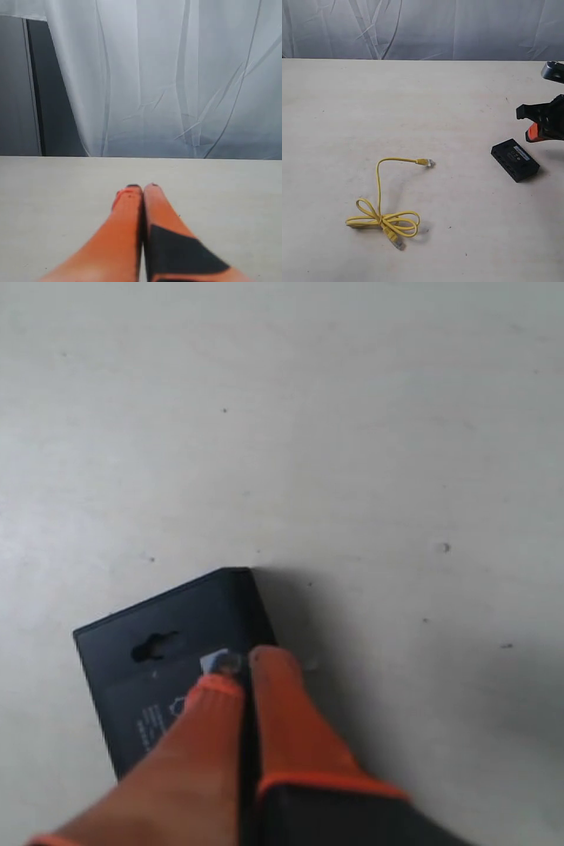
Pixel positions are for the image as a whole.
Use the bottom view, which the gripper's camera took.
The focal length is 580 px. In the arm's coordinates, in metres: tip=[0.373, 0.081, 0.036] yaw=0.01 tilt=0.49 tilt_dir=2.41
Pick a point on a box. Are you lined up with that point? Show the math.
Box: at (162, 658)
Where the gripper would land: (316, 643)
Offset right in the image ≈ -0.037 m
Offset up in the image ≈ -0.004 m
Image right, in the arm's axes = (cos(yaw), sin(yaw)) = (cos(0.01), sin(0.01)) = (1.000, 0.010)
Image up, in the arm's axes = (-sin(yaw), cos(yaw)) = (-0.010, 1.000)
Move = offset right × image right + offset up × image up = -0.037 × (1.000, 0.010) + (-0.004) × (-0.010, 1.000) = (-0.037, -0.004) m
New position = tip + move = (0.373, 0.081) + (-0.037, -0.004) = (0.336, 0.077) m
Length of the move = √((-0.037)² + (-0.004)²) = 0.037 m
Lined up (within 0.02 m)? 0.037 ≥ 0.02, so no
